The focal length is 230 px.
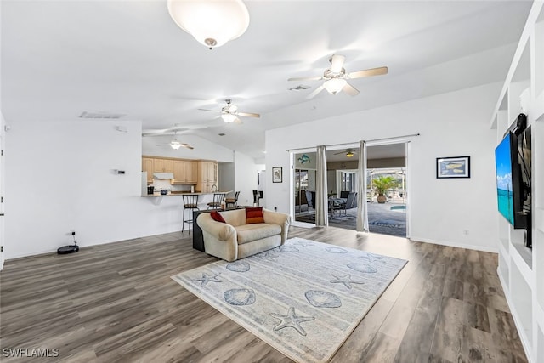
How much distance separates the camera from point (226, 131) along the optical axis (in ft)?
27.6

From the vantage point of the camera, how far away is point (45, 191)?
14.8 ft

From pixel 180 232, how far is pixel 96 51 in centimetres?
481

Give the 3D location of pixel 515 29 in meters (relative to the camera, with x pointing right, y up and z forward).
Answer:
(3.03, 1.89, 2.86)

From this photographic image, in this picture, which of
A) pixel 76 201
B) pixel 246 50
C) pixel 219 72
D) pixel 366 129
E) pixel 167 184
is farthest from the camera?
pixel 167 184

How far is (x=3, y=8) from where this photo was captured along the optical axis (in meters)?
1.65

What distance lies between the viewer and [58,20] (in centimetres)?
184

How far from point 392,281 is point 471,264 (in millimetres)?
1665

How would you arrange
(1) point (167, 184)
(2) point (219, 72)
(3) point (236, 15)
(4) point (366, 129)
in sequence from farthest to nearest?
(1) point (167, 184)
(4) point (366, 129)
(2) point (219, 72)
(3) point (236, 15)

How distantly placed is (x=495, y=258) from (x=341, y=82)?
13.2 feet

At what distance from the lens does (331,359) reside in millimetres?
1743

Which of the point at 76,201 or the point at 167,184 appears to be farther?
the point at 167,184

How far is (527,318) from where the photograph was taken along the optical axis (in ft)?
6.73

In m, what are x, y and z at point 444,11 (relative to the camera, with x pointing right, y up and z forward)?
(1.80, 1.77, 2.40)

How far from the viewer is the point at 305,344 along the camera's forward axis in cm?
189

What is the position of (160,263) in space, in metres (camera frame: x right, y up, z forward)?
(-1.85, -1.36, 3.81)

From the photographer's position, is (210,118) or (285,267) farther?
(210,118)

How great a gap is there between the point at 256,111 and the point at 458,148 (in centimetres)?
459

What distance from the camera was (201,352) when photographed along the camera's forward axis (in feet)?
5.95

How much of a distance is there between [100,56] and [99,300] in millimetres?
2694

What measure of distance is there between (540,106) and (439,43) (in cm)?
224

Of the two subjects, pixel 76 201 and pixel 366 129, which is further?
pixel 366 129

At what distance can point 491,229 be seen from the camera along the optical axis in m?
4.33
